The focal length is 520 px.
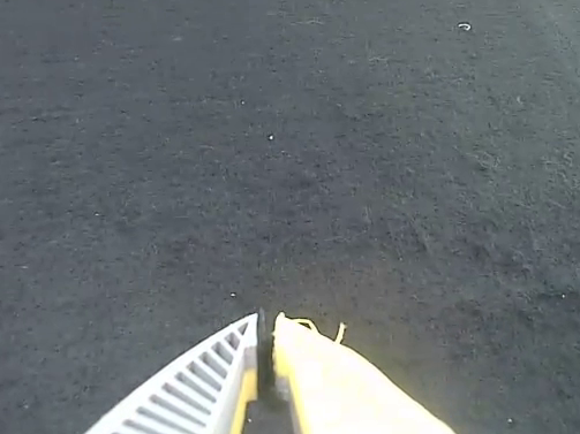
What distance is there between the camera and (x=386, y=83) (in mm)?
231

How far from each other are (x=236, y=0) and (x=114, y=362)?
0.554 ft

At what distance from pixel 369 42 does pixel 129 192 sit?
0.427 ft

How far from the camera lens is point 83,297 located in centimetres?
16.9

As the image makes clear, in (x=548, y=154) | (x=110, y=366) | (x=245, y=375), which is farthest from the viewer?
(x=548, y=154)

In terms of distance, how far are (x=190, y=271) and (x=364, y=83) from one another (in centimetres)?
11.4

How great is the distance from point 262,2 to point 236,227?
4.66 inches

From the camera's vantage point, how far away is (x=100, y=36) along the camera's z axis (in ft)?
0.73

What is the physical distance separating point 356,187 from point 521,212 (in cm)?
6.6

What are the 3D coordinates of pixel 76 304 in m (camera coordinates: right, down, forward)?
(-0.068, 0.028, 0.167)

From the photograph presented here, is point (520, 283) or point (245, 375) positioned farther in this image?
point (520, 283)

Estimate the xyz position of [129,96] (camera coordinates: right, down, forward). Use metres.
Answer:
(-0.064, -0.048, 0.209)

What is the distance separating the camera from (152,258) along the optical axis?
0.584ft

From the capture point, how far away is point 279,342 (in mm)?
116

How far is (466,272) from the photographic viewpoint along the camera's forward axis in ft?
0.63

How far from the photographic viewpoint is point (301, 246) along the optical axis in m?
0.19

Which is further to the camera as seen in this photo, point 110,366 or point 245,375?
point 110,366

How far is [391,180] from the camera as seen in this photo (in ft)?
0.68

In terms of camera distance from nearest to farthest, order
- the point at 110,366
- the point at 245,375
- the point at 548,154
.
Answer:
the point at 245,375 < the point at 110,366 < the point at 548,154

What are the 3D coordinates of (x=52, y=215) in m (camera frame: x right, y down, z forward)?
(-0.081, 0.000, 0.181)

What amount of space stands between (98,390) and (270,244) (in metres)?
0.07

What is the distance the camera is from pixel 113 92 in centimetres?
20.9

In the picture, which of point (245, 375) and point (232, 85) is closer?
point (245, 375)
